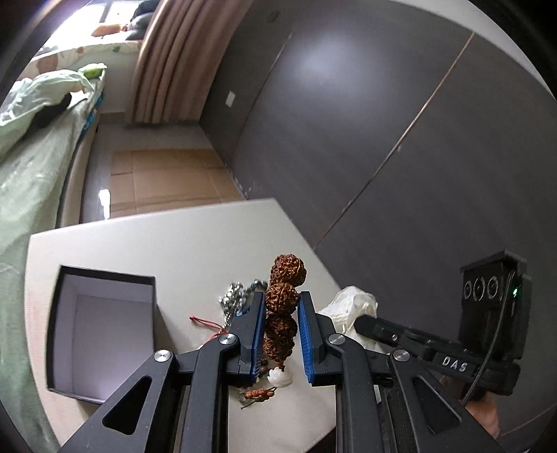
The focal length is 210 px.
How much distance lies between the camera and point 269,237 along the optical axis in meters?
0.338

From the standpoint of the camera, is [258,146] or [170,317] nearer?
[170,317]

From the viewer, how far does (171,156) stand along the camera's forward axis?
3.476 ft

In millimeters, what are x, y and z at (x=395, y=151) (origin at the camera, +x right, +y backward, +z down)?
(329, -511, -259)

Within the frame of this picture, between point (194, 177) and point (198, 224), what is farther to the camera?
point (194, 177)

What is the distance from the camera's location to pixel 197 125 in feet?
4.723

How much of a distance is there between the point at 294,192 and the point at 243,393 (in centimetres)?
75.1

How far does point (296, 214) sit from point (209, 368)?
80.2 centimetres

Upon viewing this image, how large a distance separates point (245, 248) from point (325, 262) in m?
0.526

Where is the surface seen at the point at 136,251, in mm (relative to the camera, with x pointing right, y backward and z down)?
(-177, -221, 11)

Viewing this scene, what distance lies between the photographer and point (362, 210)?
633mm

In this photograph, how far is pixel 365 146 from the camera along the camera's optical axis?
57.8 centimetres

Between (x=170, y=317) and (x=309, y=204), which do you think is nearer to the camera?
(x=170, y=317)

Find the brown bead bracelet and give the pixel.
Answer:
(284, 299)

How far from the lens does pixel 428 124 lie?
414mm

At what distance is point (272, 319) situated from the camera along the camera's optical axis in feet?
0.382

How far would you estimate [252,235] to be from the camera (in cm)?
32.5

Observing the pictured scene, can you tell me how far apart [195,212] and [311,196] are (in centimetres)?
54.6
